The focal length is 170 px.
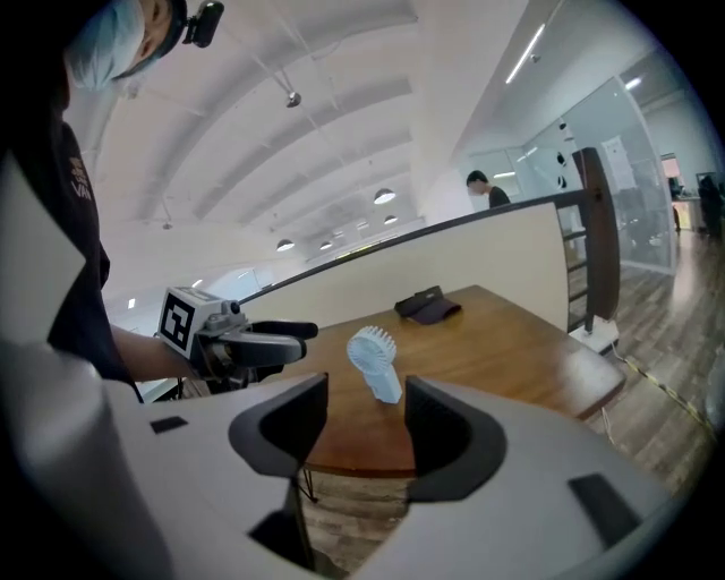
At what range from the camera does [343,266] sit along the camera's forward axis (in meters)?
0.73

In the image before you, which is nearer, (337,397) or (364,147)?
(337,397)

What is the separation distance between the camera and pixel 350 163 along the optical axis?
3.74 meters

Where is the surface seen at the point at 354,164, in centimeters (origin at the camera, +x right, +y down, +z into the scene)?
(-28.8, -324.9, 381.1)

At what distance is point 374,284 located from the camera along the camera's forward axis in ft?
2.36

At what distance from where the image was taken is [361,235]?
19.912ft

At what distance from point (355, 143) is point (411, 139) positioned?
1.35 meters

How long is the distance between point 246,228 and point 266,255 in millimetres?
1089

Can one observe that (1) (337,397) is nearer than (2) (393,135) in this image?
Yes

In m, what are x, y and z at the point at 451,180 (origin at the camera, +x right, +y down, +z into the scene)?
(1.763, -2.258, 2.925)

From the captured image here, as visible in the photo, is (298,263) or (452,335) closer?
(452,335)

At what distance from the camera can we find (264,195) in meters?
3.65

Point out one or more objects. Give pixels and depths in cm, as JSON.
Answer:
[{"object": "fan", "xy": [376, 360], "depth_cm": 23.7}]

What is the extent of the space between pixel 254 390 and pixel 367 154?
490.9 cm

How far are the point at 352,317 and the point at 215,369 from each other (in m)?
0.64

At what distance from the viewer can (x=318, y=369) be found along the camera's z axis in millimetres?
435

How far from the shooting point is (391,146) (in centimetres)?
349.4

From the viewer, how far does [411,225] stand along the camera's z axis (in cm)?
548.8
